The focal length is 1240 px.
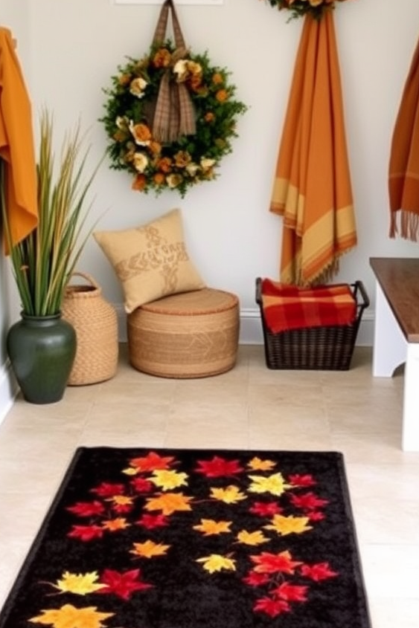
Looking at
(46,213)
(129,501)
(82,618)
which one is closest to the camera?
(82,618)

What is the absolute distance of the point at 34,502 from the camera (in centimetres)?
371

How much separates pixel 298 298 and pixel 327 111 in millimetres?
795

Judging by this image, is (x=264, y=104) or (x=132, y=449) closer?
(x=132, y=449)

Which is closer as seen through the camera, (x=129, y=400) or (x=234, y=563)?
(x=234, y=563)

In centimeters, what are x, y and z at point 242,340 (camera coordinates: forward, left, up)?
(553, -15, -12)

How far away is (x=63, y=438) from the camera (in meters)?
4.27

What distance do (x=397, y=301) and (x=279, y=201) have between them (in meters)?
1.07

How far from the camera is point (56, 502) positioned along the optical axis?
369 centimetres

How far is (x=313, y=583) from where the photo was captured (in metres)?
3.16

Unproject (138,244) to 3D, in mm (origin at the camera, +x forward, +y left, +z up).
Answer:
(5134, 293, 290)

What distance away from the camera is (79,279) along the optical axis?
220 inches

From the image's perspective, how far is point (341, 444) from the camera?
4.21m

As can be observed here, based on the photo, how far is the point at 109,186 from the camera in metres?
5.40

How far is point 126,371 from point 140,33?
1.44 metres

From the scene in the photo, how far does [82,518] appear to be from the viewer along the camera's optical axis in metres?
3.58

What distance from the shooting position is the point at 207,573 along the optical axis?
3228 mm

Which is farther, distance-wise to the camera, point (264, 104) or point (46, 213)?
point (264, 104)

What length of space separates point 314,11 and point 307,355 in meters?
1.42

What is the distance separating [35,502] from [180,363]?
1.34m

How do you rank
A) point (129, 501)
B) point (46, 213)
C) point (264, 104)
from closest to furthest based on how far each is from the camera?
point (129, 501) → point (46, 213) → point (264, 104)

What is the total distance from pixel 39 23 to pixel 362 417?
7.17 feet

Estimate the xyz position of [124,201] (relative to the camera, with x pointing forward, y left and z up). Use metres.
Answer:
(5.41, 0.37, 0.49)
